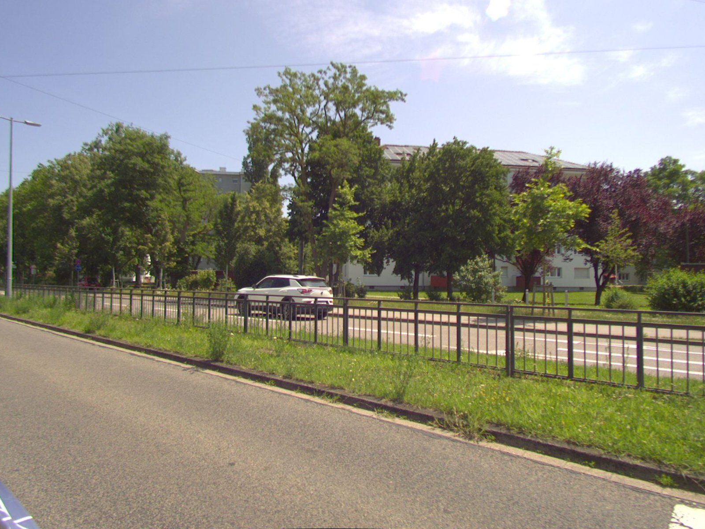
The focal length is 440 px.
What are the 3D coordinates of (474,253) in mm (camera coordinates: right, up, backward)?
(7190, 627, -26302)

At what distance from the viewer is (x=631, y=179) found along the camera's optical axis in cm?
3218

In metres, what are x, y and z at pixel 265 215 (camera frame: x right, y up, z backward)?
(-8.89, 4.77, -44.22)

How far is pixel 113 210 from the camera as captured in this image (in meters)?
40.6

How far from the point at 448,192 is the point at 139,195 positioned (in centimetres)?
2909

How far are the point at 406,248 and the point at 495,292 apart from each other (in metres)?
6.06

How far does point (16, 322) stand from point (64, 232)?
46.9 metres

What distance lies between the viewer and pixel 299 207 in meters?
28.4

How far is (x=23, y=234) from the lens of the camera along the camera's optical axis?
6663 centimetres

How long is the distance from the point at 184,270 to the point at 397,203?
80.2 ft

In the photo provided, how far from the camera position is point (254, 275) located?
32.5 meters

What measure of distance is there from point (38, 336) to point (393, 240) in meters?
20.3

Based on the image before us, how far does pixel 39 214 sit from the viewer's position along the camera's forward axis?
56295 mm

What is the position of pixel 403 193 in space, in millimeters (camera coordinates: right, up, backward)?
(3482, 4705, -30195)

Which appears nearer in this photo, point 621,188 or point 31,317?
point 31,317

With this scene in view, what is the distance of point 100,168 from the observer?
4389 cm

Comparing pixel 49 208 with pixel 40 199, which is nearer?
pixel 49 208

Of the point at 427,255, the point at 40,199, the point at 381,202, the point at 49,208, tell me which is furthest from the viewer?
the point at 40,199

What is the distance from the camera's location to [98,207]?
42.7m

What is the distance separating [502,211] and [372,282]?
77.1ft

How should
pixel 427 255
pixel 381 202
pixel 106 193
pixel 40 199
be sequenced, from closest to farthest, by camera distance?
pixel 427 255 < pixel 381 202 < pixel 106 193 < pixel 40 199

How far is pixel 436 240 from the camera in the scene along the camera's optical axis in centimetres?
2656

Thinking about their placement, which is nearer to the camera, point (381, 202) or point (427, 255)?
point (427, 255)
